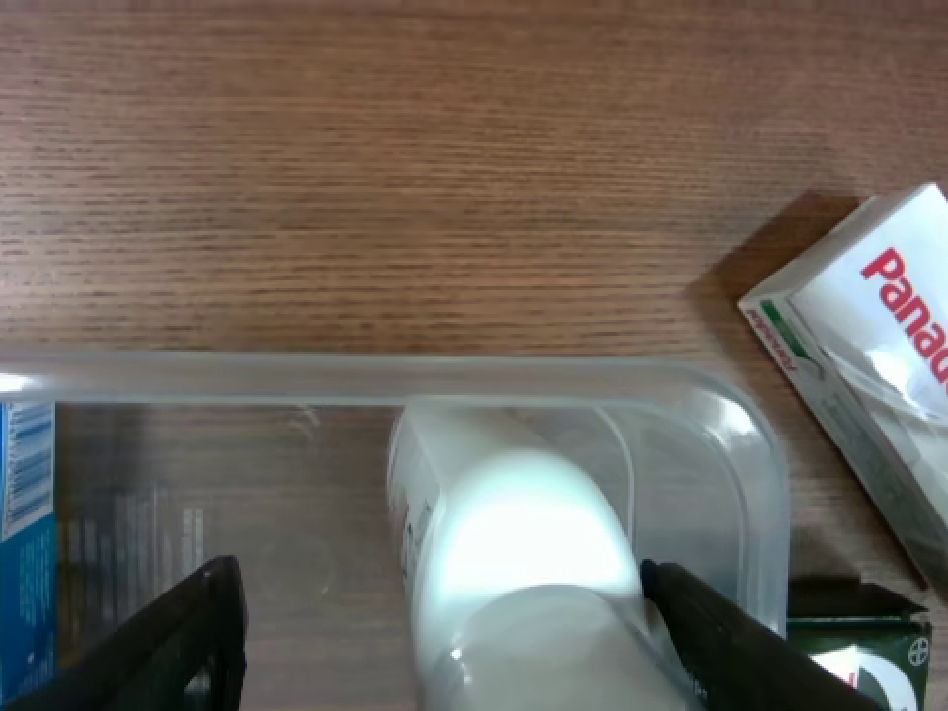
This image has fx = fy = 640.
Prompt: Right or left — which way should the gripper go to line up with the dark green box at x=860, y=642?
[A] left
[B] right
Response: [B] right

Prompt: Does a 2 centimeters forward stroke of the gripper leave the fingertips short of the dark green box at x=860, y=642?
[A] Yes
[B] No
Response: [A] Yes

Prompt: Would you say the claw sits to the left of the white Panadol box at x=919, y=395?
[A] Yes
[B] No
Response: [A] Yes

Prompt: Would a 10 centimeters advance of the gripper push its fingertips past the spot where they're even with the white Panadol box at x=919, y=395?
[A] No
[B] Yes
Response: [B] Yes

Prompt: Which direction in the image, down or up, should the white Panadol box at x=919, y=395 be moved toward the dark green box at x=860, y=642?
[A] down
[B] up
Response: [A] down

